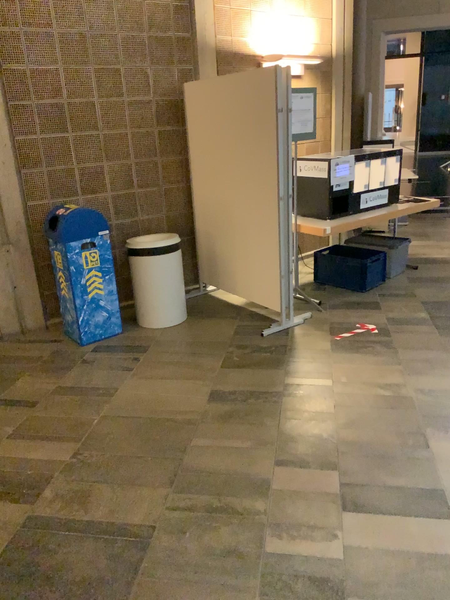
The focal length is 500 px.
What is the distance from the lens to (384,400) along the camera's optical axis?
2.89 m

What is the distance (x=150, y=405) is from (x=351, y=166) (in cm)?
276

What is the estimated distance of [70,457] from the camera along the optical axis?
101 inches

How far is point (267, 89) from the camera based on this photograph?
11.4 feet

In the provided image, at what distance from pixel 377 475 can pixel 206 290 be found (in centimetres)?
284

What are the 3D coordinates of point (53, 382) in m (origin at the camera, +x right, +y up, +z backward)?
(-1.15, -0.60, -3.37)

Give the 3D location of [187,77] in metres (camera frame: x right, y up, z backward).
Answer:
(-0.33, 1.95, -4.49)

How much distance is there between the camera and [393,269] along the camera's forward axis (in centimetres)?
496

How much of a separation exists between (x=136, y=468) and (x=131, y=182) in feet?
8.99

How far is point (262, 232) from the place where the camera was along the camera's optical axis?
392 centimetres

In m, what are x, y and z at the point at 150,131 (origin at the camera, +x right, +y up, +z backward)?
(-0.66, 1.44, -4.41)

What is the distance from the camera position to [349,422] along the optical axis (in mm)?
2709

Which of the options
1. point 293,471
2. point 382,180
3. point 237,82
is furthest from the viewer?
point 382,180

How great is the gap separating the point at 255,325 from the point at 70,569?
95.9 inches

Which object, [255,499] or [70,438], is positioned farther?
[70,438]

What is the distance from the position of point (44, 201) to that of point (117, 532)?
2.83 metres

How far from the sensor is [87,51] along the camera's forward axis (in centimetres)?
397

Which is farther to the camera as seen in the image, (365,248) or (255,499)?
(365,248)

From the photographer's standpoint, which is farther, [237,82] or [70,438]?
[237,82]

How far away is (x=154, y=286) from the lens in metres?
4.07

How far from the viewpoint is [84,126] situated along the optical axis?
13.5ft

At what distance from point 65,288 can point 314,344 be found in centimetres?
199

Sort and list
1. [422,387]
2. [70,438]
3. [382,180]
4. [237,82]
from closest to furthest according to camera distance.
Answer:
[70,438]
[422,387]
[237,82]
[382,180]
